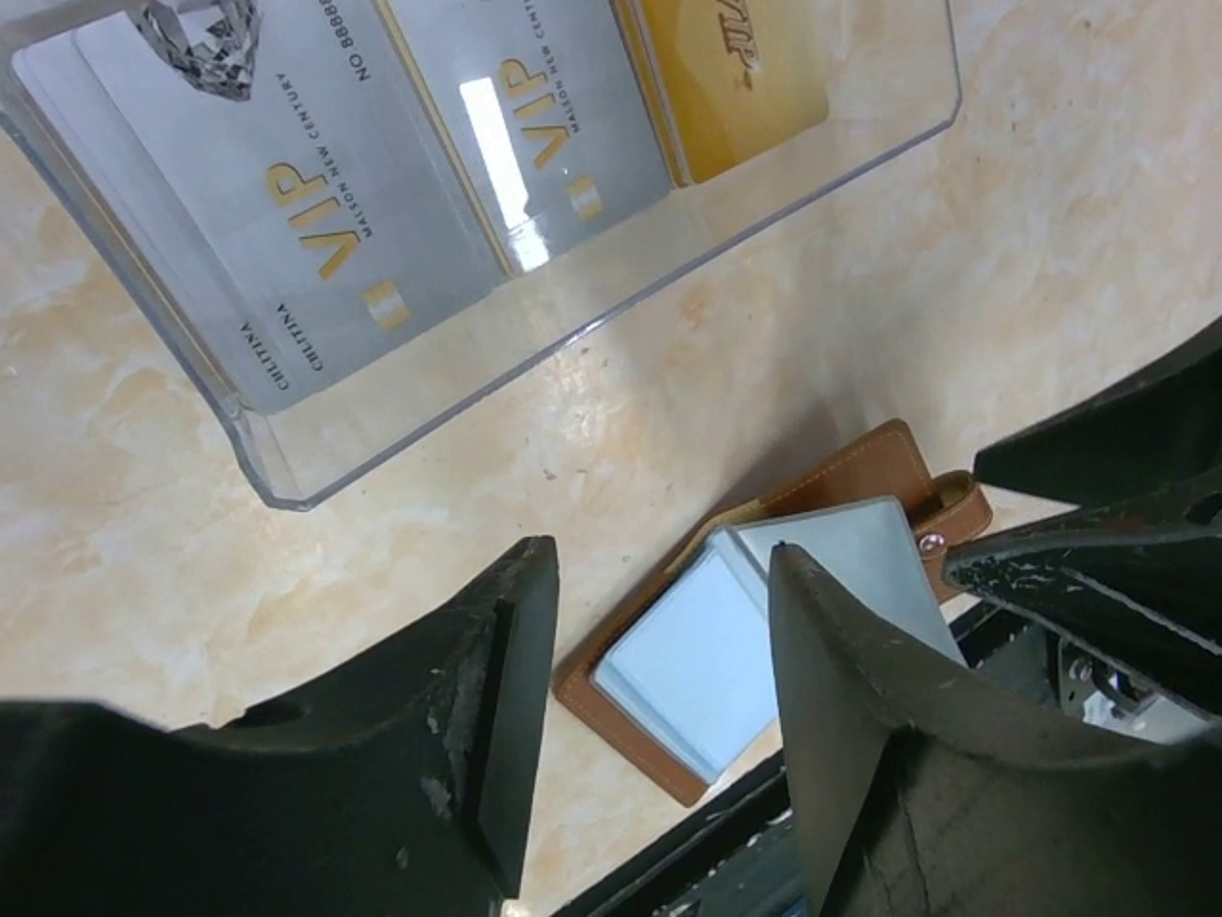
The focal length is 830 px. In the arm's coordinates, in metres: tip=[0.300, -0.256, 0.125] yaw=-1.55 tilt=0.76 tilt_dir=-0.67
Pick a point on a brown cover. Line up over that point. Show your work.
Brown cover: pixel (877, 469)
Spot straight below the gripper: (457, 423)
Error right in the picture ~ 0.145 m
Error up in the picture ~ -0.030 m
Picture right, in the arm's axes = (cos(yaw), sin(yaw)) = (cos(-1.55), sin(-1.55)) = (0.021, -1.000)
Picture up, in the arm's axes = (-sin(yaw), cos(yaw)) = (1.000, 0.021)
Move = error right * picture right + error up * picture up = 0.145 * (0.021, -1.000) + (-0.030) * (1.000, 0.021) = (-0.027, -0.146) m
New position = tip + move = (0.300, -0.256) + (-0.027, -0.146) = (0.273, -0.402) m
Distance to move = sqrt((-0.027)**2 + (-0.146)**2) = 0.148 m
Already lined up (within 0.02 m)? 0.148 >= 0.02, so no
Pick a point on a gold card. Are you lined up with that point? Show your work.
Gold card: pixel (724, 52)
Spot straight below the gripper: (457, 423)
Error right in the picture ~ 0.074 m
Error up in the picture ~ 0.101 m
Picture right, in the arm's axes = (cos(yaw), sin(yaw)) = (cos(-1.55), sin(-1.55)) = (0.021, -1.000)
Picture up, in the arm's axes = (-sin(yaw), cos(yaw)) = (1.000, 0.021)
Move = error right * picture right + error up * picture up = 0.074 * (0.021, -1.000) + 0.101 * (1.000, 0.021) = (0.103, -0.072) m
New position = tip + move = (0.300, -0.256) + (0.103, -0.072) = (0.403, -0.328) m
Distance to move = sqrt(0.103**2 + (-0.072)**2) = 0.126 m
Lined up (within 0.02 m)? 0.126 >= 0.02, so no
